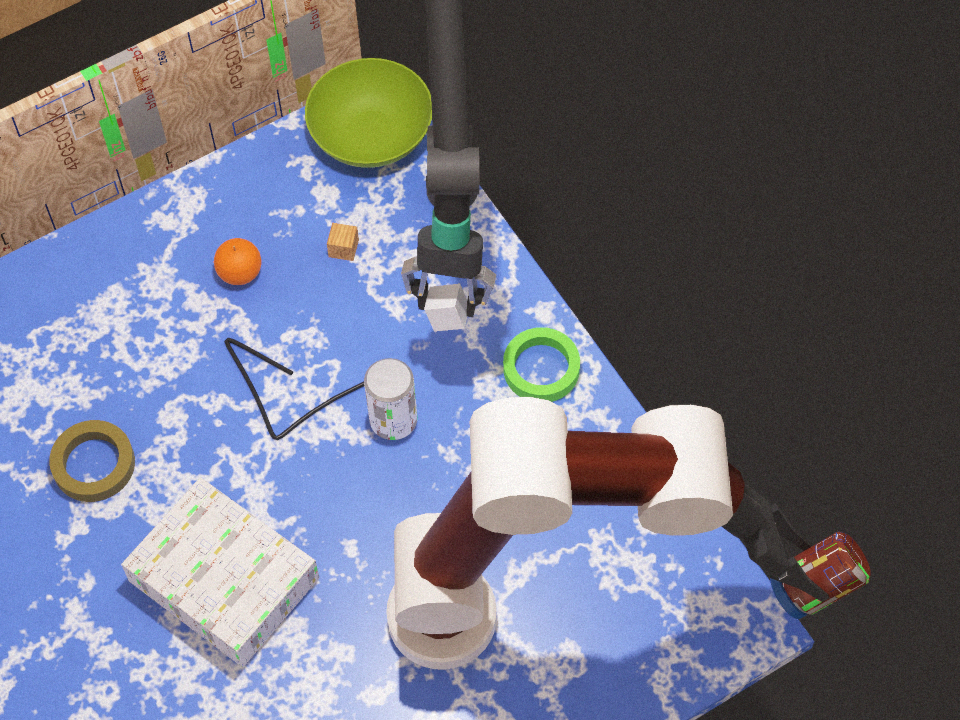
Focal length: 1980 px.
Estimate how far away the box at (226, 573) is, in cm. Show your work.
Physical size ≈ 20.7 cm
Endpoints: (159, 523), (284, 617)
Size in the image = sqrt((284 - 159)^2 + (617 - 523)^2) = 156 px
Distance from the camera = focal length * physical size / size in the image = 1980 * 20.7 / 156 = 262.7 cm
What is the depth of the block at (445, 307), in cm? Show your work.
Physical size ≈ 5.8 cm
Endpoints: (445, 285), (445, 329)
Size in the image = 329 - 285 = 44 px
Distance from the camera = focal length * physical size / size in the image = 1980 * 5.8 / 44 = 261.0 cm
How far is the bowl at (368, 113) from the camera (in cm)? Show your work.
Physical size ≈ 16.8 cm
Endpoints: (368, 58), (368, 167)
Size in the image = 167 - 58 = 109 px
Distance from the camera = focal length * physical size / size in the image = 1980 * 16.8 / 109 = 305.2 cm
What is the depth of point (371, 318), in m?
2.803
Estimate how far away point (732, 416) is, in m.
3.663
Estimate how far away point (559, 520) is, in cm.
217.4
